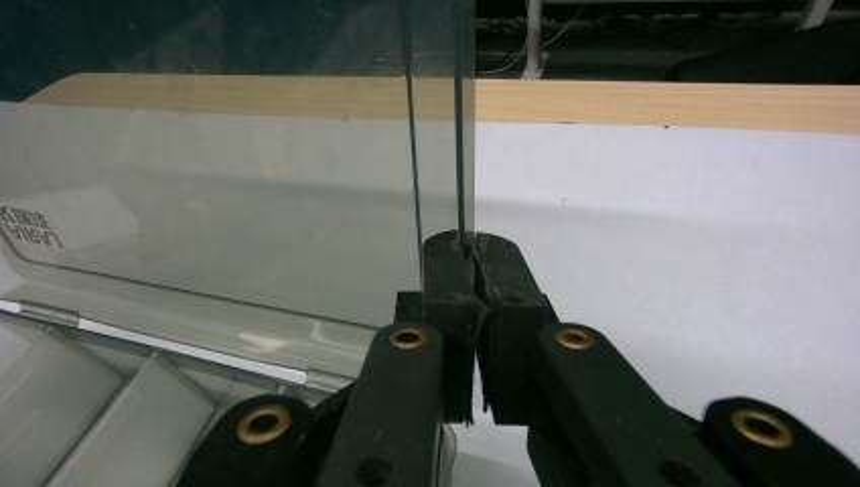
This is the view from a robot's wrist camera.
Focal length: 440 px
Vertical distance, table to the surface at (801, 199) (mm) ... 0
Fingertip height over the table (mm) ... 67
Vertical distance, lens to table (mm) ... 157
